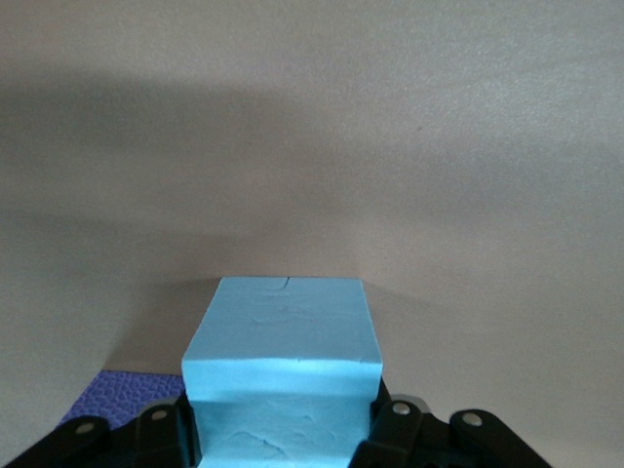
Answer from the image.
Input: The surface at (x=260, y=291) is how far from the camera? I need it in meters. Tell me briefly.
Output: The estimated depth of the surface at (x=260, y=291) from the camera is 0.154 meters.
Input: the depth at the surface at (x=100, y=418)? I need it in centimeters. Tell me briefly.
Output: From where the picture was taken, the surface at (x=100, y=418) is about 10.9 centimeters away.
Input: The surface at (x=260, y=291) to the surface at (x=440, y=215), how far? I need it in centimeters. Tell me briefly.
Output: The distance from the surface at (x=260, y=291) to the surface at (x=440, y=215) is 8.1 centimeters.
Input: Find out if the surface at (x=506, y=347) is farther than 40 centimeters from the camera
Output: No
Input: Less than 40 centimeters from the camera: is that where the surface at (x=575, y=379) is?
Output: Yes
